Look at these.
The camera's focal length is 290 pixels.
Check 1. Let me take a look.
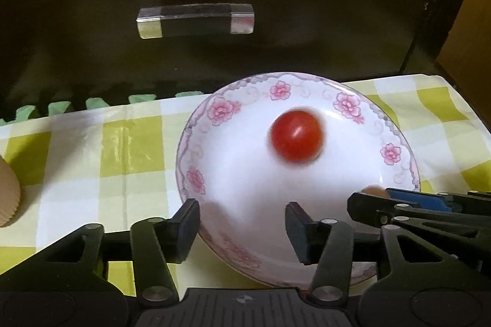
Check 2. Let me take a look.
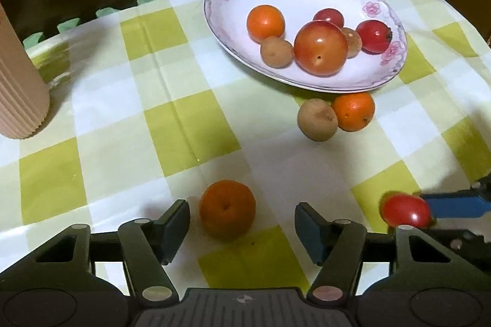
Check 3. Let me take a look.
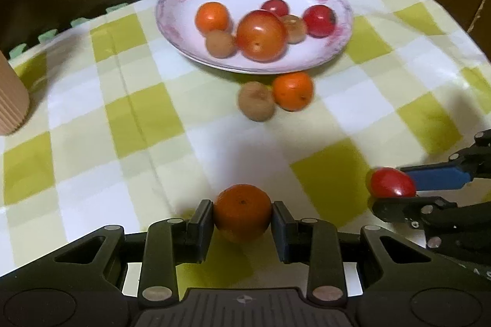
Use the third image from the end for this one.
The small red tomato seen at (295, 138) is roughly 0.045 m across.
